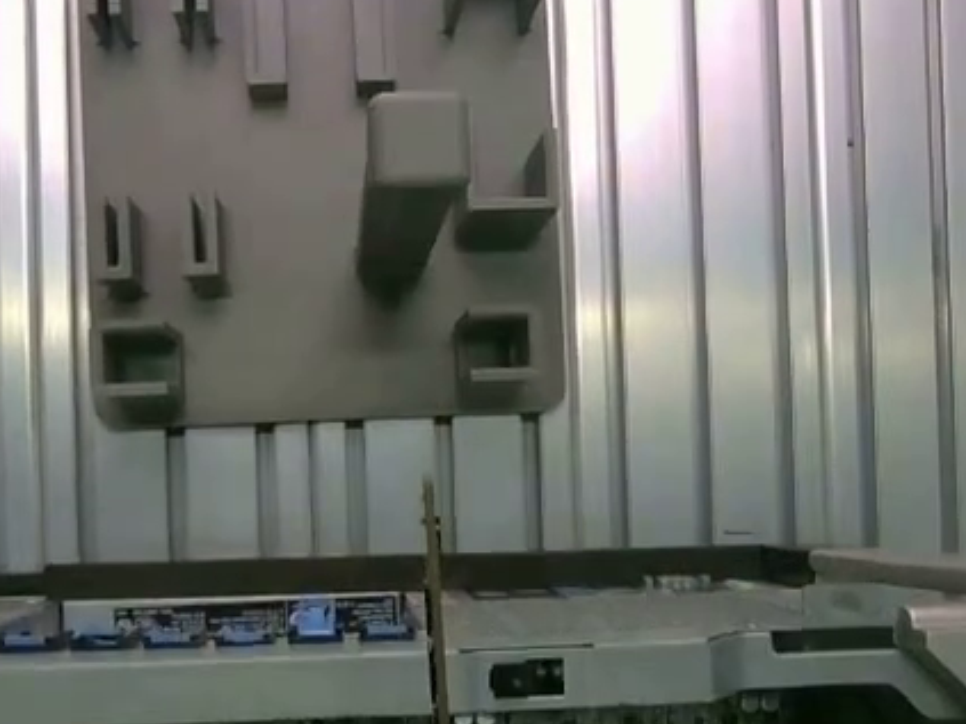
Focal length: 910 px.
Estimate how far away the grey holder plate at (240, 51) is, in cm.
39.3
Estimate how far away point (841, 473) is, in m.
0.42
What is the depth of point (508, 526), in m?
0.41
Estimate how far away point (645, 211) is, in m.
0.41
